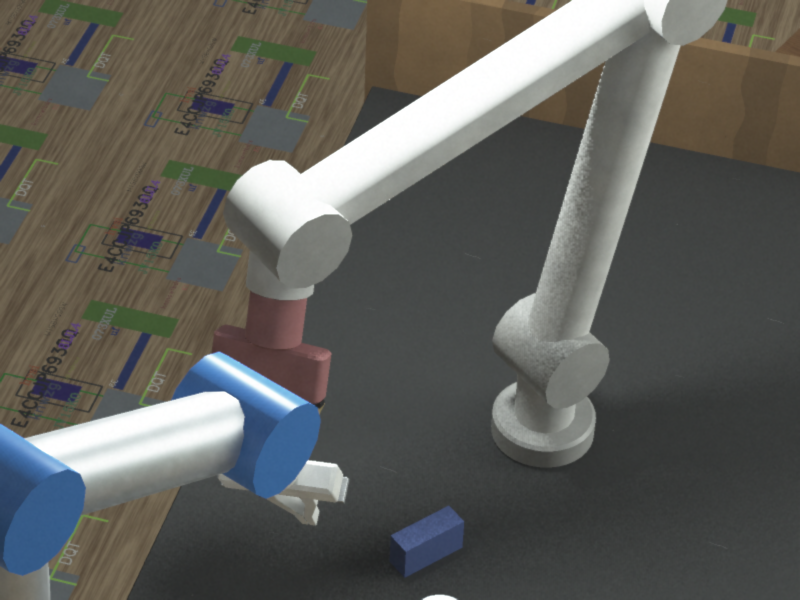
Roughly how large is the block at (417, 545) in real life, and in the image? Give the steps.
Physical span: about 9.2 cm
Edge pixels: (390, 560), (463, 522)
Apparent span = sqrt((463 - 390)^2 + (560 - 522)^2) = 82 px
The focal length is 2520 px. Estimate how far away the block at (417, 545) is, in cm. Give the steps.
Depth = focal length * physical span / apparent span = 2520 * 9.2 / 82 = 282.7 cm
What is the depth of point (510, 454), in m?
2.942
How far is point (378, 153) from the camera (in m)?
2.563
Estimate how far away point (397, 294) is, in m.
3.152
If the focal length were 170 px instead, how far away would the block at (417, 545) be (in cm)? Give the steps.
Depth = focal length * physical span / apparent span = 170 * 9.2 / 82 = 19.1 cm
